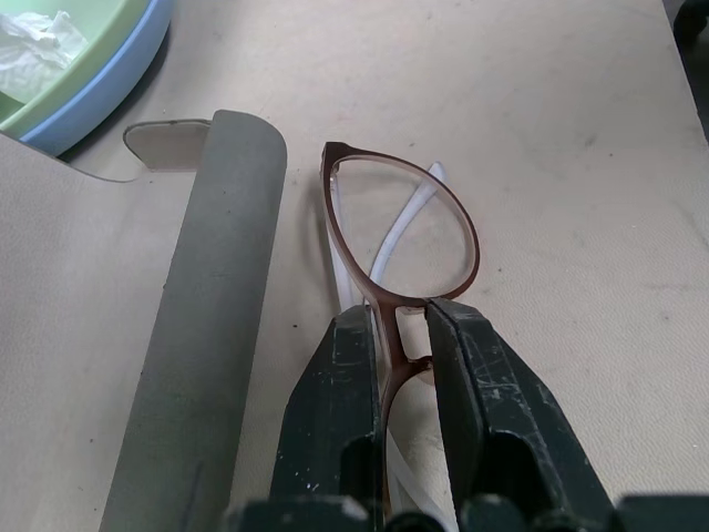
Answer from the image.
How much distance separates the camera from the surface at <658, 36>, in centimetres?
14.5 centimetres
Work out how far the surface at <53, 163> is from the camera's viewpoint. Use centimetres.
16.2 centimetres
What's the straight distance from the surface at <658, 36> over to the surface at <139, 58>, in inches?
7.7 inches
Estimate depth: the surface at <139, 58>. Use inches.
7.1 inches
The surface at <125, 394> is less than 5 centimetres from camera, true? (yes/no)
No
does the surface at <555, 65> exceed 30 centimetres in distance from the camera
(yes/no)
No
